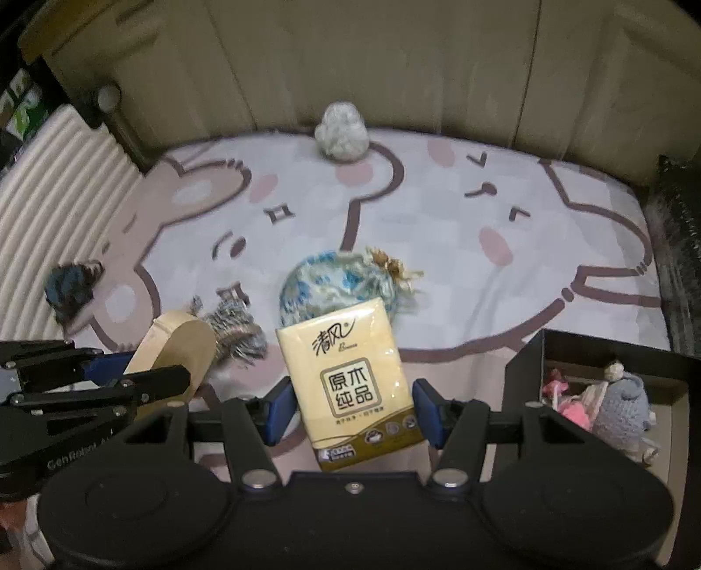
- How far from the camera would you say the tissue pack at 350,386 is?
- 12.0 cm, roughly.
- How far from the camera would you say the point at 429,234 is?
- 28.5 cm, roughly.
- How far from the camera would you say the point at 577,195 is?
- 28.9 cm, roughly.
